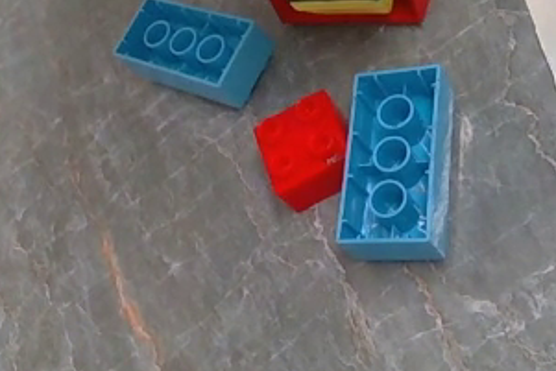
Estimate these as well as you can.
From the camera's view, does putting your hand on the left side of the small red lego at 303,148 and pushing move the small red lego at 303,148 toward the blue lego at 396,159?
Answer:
Yes
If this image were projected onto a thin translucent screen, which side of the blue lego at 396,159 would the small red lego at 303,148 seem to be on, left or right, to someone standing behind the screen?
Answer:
Right
